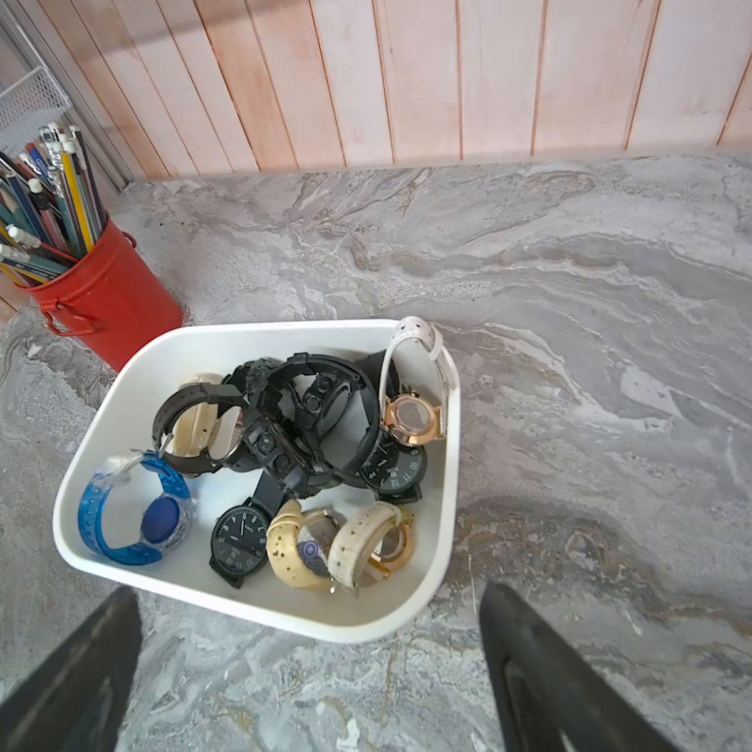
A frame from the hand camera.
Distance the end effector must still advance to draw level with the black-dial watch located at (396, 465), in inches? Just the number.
5.1
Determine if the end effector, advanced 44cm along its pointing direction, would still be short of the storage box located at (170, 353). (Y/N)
N
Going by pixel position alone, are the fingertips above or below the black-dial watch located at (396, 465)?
below
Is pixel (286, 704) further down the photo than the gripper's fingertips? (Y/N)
Y
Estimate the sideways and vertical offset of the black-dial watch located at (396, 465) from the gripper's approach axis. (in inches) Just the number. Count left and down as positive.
(-1.8, 2.6)
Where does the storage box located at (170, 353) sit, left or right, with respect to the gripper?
left
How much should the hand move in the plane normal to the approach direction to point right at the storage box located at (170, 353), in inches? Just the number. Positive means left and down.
(4.6, 1.9)
